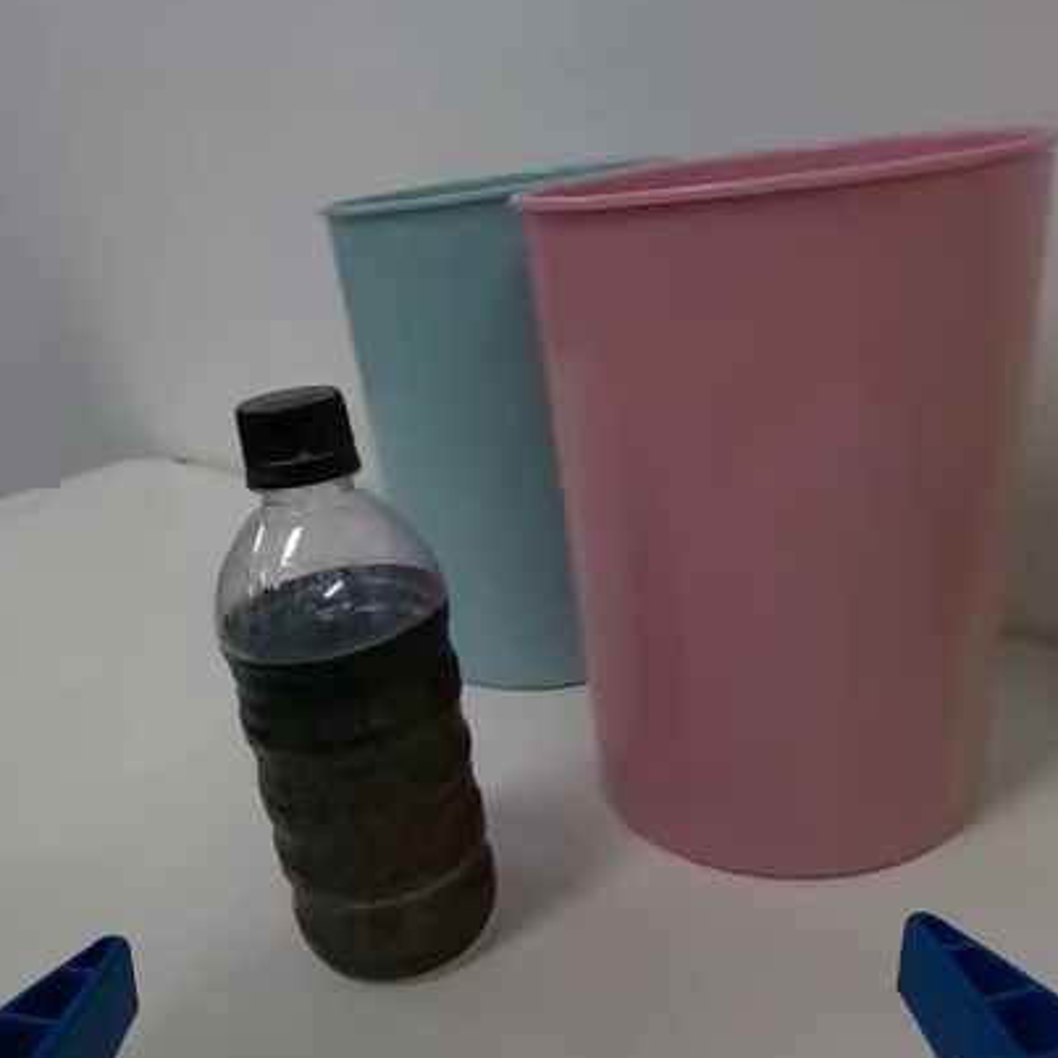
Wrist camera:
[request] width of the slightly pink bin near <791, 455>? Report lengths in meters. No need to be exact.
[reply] 0.14m, roughly.
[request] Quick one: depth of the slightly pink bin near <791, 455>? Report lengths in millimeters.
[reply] The camera is 284mm from the slightly pink bin near <791, 455>.
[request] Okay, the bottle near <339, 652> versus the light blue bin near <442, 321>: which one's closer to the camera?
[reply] The bottle, it seems.
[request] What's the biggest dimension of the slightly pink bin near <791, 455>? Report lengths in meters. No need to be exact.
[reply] About 0.26m.
